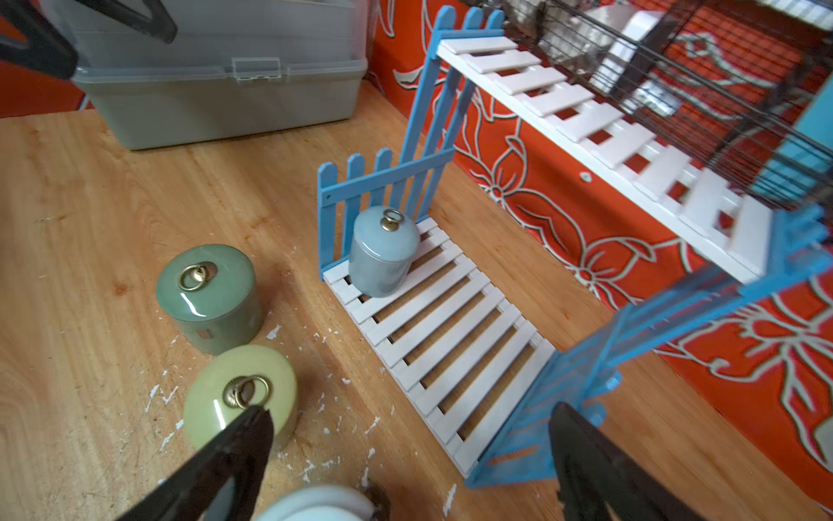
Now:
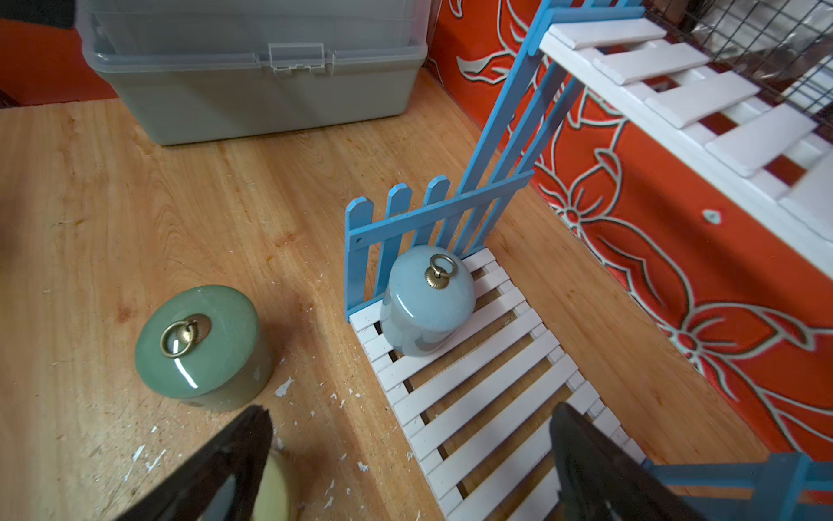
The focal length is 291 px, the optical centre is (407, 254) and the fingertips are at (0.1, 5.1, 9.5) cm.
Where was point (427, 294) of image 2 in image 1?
[383, 236]
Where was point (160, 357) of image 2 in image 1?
[179, 291]
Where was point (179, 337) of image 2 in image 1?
[192, 277]
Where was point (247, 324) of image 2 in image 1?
[245, 268]
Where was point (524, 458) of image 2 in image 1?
[468, 359]
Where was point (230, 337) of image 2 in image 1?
[233, 277]
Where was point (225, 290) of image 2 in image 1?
[222, 246]
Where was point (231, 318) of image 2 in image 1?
[232, 264]
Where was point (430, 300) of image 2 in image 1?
[386, 240]
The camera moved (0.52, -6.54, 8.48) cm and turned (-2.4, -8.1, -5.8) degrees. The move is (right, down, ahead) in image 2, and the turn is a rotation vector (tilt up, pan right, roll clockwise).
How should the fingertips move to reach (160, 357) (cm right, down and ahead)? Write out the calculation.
In image 1: (179, 291)
Lens distortion: small
Corrected for the turn = (179, 291) rotated by (2.4, 8.1, 5.8) degrees = (238, 257)
Parallax in y = 257 - 357 = -100 px
Pixels from centre = 257 - 254 = 3 px
Depth = (focal length * move down - pixels from centre * move ahead) / parallax = (291 * (-6.54) - 3 * 8.48) / (-100) = (-1903.14 - 25.44) / (-100) = -1928.58 / (-100) = 19.3 cm
Right of the camera ≈ -16.4 cm
Down from the camera ≈ 6.4 cm
From the fingertips = (right, down, depth) - fingertips = (-16.4, 6.4, 19.3) - (0.1, 5.1, 9.5) = (-16.5, 1.3, 9.8) cm
Between the fingers? no
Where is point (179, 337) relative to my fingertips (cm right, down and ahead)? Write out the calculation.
In image 1: (192, 277)
Lens distortion: small
Corrected for the turn = (192, 277) rotated by (2.4, 8.1, 5.8) degrees = (250, 245)
Parallax in y = 245 - 337 = -92 px
Pixels from centre = 245 - 254 = -9 px
Depth = (focal length * move down - pixels from centre * move ahead) / parallax = (291 * (-6.54) - (-9) * 8.48) / (-92) = (-1903.14 - (-76.32)) / (-92) = -1826.82 / (-92) = 19.9 cm
Right of the camera ≈ -15.6 cm
Down from the camera ≈ 5.3 cm
From the fingertips = (right, down, depth) - fingertips = (-15.6, 5.3, 19.9) - (0.1, 5.1, 9.5) = (-15.7, 0.2, 10.4) cm
Between the fingers? no
